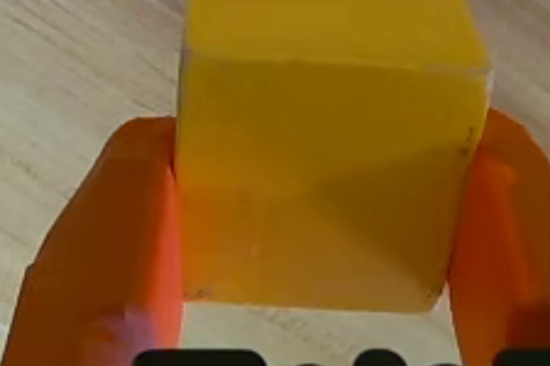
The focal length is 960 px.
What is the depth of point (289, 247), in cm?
13.5
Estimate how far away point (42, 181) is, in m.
0.203
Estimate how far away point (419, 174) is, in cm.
12.8
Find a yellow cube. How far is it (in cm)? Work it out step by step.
Pixel: (333, 74)
Endpoints: (180, 116), (480, 136)
Apparent size = √((480 - 180)² + (136 - 116)²) = 301 px
Actual size ≈ 3.9 cm
Distance = focal length × actual size / apparent size = 960 × 3.9 / 301 = 12.4 cm
